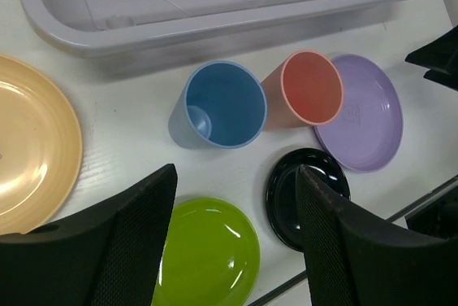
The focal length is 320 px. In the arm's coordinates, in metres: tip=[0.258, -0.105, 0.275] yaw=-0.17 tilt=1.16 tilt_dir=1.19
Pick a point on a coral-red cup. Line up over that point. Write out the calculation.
Coral-red cup: at (304, 89)
Where the gripper would land: (147, 191)
Error right in the image ≈ 0.170 m
Error up in the image ≈ 0.129 m
Image right, in the arm's axes = (cos(yaw), sin(yaw)) = (cos(-0.17), sin(-0.17)) = (0.986, -0.169)
Image up, in the arm's axes = (-sin(yaw), cos(yaw)) = (0.169, 0.986)
Move = error right × image right + error up × image up = 0.170 × (0.986, -0.169) + 0.129 × (0.169, 0.986) = (0.189, 0.098) m
New position = tip + move = (0.258, -0.105) + (0.189, 0.098) = (0.447, -0.007) m
Length of the move = √(0.189² + 0.098²) = 0.213 m
Lined up to begin with (within 0.02 m)? 0.213 ≥ 0.02, so no
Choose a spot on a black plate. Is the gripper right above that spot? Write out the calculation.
Black plate: at (280, 202)
Where the gripper would land: (147, 191)
Error right in the image ≈ 0.182 m
Error up in the image ≈ -0.009 m
Image right, in the arm's axes = (cos(yaw), sin(yaw)) = (cos(-0.17), sin(-0.17)) = (0.986, -0.169)
Image up, in the arm's axes = (-sin(yaw), cos(yaw)) = (0.169, 0.986)
Move = error right × image right + error up × image up = 0.182 × (0.986, -0.169) + (-0.009) × (0.169, 0.986) = (0.178, -0.040) m
New position = tip + move = (0.258, -0.105) + (0.178, -0.040) = (0.436, -0.145) m
Length of the move = √(0.178² + (-0.040)²) = 0.182 m
Lined up (within 0.02 m)? 0.182 ≥ 0.02, so no
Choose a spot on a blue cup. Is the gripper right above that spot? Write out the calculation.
Blue cup: at (220, 108)
Where the gripper would land: (147, 191)
Error right in the image ≈ 0.074 m
Error up in the image ≈ 0.102 m
Image right, in the arm's axes = (cos(yaw), sin(yaw)) = (cos(-0.17), sin(-0.17)) = (0.986, -0.169)
Image up, in the arm's axes = (-sin(yaw), cos(yaw)) = (0.169, 0.986)
Move = error right × image right + error up × image up = 0.074 × (0.986, -0.169) + 0.102 × (0.169, 0.986) = (0.090, 0.088) m
New position = tip + move = (0.258, -0.105) + (0.090, 0.088) = (0.348, -0.017) m
Length of the move = √(0.090² + 0.088²) = 0.126 m
Lined up (within 0.02 m)? 0.126 ≥ 0.02, so no
